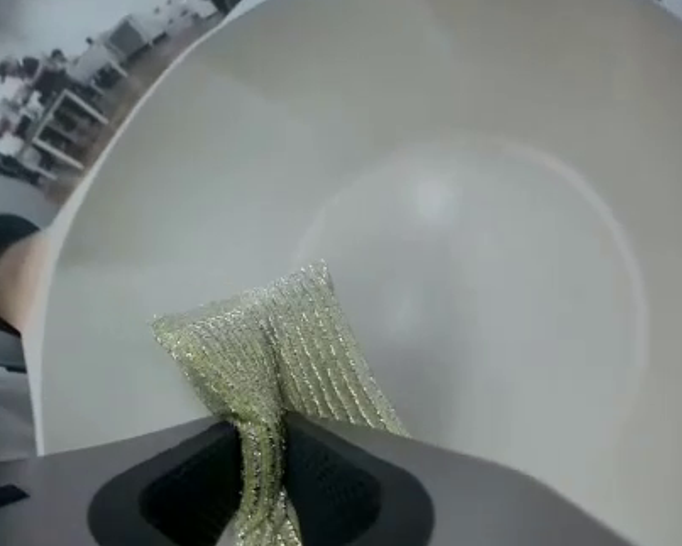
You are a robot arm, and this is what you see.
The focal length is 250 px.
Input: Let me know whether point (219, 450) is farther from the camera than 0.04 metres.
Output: Yes.
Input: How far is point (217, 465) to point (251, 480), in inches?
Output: 0.9 inches.
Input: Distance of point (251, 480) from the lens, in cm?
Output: 8.4 centimetres.
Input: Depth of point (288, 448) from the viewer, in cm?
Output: 9.2 centimetres.
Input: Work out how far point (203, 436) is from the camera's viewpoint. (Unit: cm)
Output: 7.3 centimetres.
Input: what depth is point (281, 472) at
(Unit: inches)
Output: 3.5 inches.
